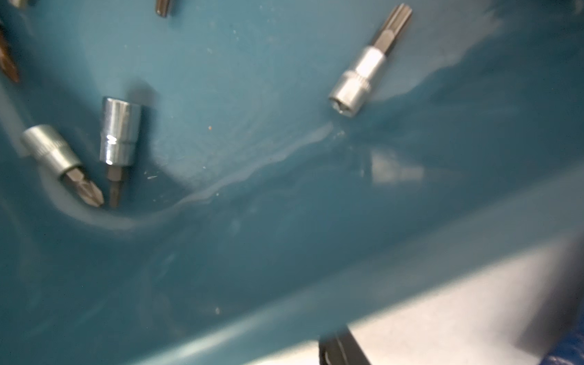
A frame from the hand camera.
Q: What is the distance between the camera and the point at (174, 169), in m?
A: 0.086 m
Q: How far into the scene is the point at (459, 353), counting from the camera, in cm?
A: 9.8 cm
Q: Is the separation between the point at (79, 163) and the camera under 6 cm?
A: Nope
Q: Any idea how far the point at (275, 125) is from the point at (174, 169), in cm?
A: 4.2 cm
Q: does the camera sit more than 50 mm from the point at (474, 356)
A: Yep
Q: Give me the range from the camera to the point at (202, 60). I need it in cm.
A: 8.0 cm
